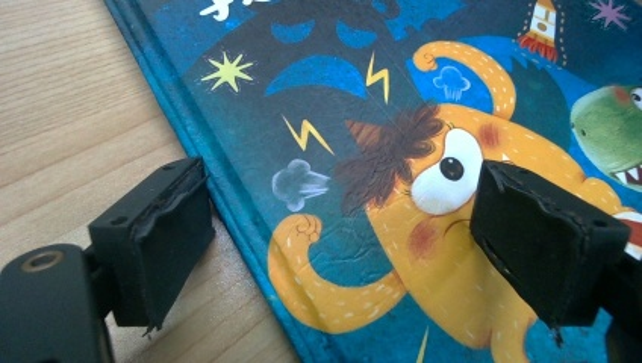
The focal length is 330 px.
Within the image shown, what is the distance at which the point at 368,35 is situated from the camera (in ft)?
0.426

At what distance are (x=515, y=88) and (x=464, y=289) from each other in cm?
8.4

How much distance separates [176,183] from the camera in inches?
3.07

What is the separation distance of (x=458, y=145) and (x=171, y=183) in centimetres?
9.3

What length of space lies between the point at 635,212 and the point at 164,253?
151 millimetres

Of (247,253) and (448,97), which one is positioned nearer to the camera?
(247,253)

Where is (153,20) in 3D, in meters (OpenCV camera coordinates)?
(-0.061, -0.059, 0.120)

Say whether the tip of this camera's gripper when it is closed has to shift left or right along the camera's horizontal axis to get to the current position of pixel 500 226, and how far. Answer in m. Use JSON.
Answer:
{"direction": "right", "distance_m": 0.036}

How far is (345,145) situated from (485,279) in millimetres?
60

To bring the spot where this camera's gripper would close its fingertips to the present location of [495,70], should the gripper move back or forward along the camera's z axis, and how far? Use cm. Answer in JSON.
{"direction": "forward", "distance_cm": 2.0}

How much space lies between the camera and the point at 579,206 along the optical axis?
69mm

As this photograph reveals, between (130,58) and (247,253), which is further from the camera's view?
(130,58)

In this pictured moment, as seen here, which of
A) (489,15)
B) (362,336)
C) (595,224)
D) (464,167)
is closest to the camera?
(595,224)

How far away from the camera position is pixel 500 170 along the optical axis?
0.282ft

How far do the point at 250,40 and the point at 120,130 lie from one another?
0.056 m

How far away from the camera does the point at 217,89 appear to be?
112mm

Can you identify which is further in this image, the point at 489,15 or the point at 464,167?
the point at 489,15

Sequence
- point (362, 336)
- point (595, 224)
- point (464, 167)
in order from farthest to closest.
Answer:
point (464, 167) > point (362, 336) > point (595, 224)

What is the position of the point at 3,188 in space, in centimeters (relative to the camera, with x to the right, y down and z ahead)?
(-9.5, 0.2, 9.7)

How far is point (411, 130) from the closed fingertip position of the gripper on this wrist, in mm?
30

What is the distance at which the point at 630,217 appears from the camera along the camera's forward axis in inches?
4.50

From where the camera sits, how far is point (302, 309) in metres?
0.092

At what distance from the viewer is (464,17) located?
0.142m

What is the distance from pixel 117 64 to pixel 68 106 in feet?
0.074

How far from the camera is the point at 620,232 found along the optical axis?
2.39 inches

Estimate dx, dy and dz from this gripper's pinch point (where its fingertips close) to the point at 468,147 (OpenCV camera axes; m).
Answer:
(0.043, -0.014, 0.005)

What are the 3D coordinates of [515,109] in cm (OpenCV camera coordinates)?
(7.5, -2.8, 12.6)
